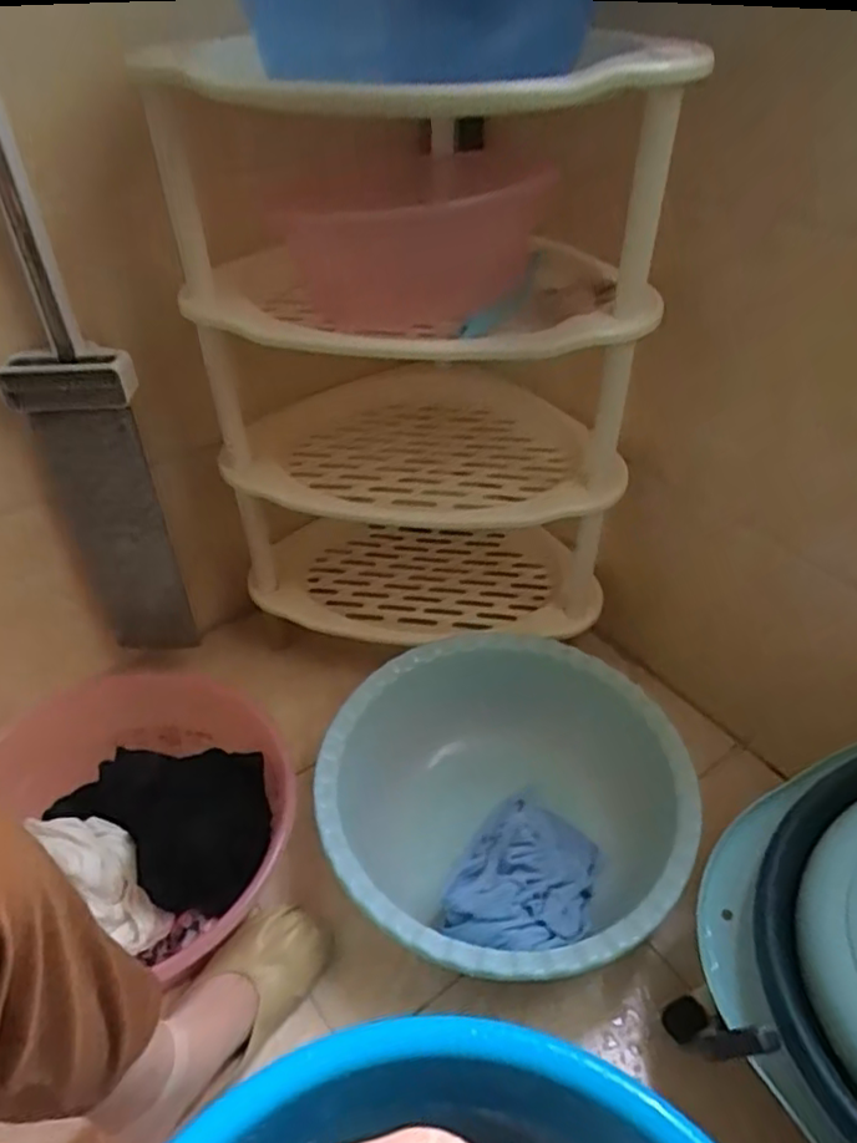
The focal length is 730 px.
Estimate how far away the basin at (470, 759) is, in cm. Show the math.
Endpoints: (314, 807), (702, 807)
True size ≈ 41.5 cm
Size in the image = 702 − 314 = 388 px
Depth = focal length × true size ÷ size in the image = 730 × 41.5 ÷ 388 = 78.1 cm
